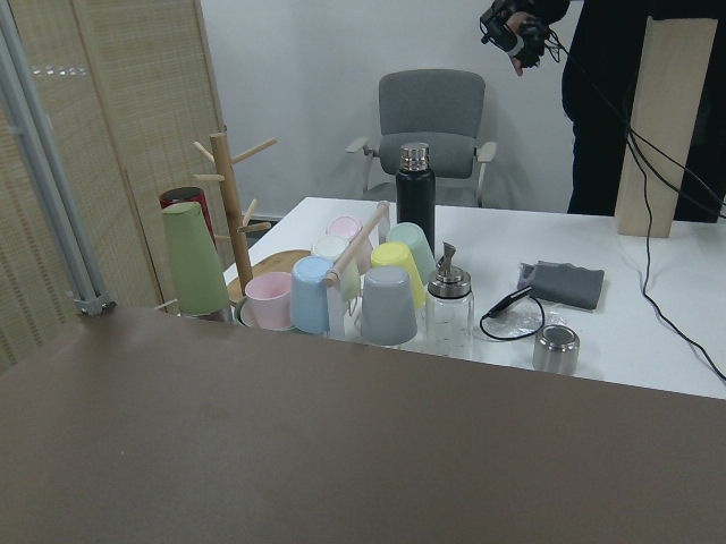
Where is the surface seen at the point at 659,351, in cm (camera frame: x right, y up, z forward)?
(42.0, -10.9, 74.7)

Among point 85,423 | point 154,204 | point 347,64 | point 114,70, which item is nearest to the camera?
point 85,423

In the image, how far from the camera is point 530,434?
1.619ft

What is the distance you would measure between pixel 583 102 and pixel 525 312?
654mm

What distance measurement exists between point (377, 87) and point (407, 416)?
6.786 ft

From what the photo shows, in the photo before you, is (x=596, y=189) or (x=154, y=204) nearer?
(x=596, y=189)

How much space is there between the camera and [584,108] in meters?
1.231

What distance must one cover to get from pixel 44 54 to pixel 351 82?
1419 mm

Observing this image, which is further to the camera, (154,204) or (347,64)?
(347,64)

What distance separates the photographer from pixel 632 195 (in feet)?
3.378

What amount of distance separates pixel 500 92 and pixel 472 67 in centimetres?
15.7

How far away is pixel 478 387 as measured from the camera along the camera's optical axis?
55.2cm

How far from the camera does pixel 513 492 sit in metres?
0.440

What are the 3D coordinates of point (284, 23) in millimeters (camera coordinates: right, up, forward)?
(-352, 1116, 2334)

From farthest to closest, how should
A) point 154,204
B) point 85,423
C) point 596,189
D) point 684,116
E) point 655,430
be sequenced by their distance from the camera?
point 154,204
point 596,189
point 684,116
point 85,423
point 655,430

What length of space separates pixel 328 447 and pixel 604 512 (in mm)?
238

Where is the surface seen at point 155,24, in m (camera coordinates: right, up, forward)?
(-0.602, 0.728, 1.526)

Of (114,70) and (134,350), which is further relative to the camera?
(114,70)

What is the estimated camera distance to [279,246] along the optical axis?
1113 mm

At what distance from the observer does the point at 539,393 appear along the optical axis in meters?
0.539

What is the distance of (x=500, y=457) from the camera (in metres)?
0.472

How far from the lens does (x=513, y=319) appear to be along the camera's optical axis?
2.719ft

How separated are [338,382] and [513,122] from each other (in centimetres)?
195.5
